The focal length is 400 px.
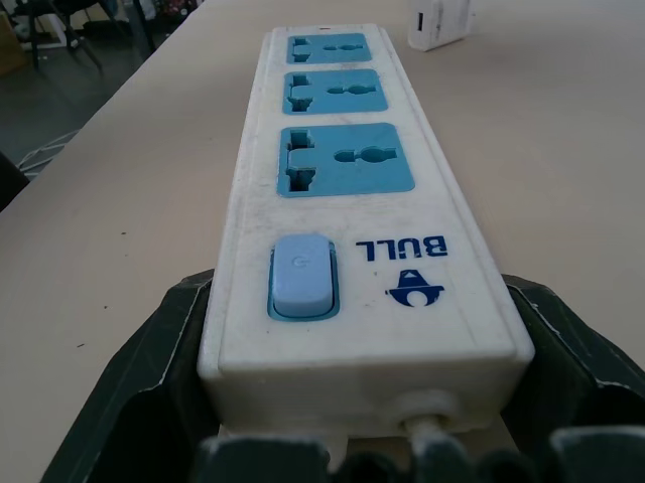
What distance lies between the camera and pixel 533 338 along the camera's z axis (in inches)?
2.61

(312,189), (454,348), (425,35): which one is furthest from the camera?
(425,35)

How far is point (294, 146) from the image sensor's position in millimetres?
116

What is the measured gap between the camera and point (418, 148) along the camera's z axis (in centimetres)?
10.7

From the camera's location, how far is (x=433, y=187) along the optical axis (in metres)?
0.093

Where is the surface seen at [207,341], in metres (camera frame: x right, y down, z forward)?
(-0.018, 0.017, 0.065)

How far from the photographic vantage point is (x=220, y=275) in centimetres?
7.5

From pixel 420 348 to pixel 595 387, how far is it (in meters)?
0.025

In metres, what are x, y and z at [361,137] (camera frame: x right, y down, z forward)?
(0.012, -0.029, 0.111)

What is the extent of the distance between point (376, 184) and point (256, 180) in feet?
0.096

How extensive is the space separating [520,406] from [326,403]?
0.035m

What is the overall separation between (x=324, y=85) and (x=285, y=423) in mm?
108

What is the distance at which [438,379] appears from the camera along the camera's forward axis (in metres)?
0.064

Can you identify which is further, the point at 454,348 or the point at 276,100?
the point at 276,100

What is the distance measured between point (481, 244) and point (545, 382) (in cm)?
2.7

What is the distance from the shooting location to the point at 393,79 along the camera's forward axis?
142mm

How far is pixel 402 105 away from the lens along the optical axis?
0.416 ft

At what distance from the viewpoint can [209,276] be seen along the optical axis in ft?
0.277

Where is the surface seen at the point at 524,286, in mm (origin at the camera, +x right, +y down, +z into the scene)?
(40, 9, 76)

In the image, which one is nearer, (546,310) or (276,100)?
(546,310)

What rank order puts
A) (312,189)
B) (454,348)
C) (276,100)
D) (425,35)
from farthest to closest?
(425,35)
(276,100)
(312,189)
(454,348)

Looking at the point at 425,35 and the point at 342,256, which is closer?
the point at 342,256
